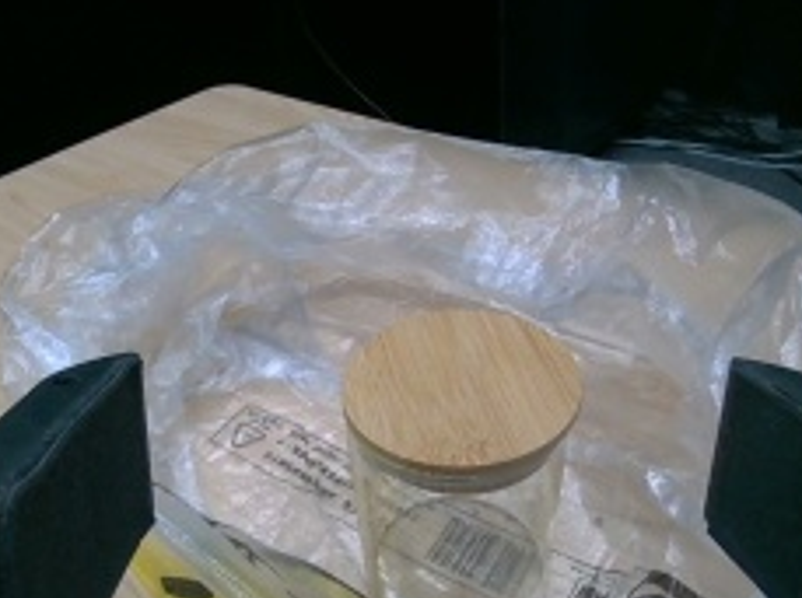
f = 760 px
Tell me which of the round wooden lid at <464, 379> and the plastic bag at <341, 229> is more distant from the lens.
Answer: plastic bag
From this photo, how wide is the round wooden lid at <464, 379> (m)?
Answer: 0.065
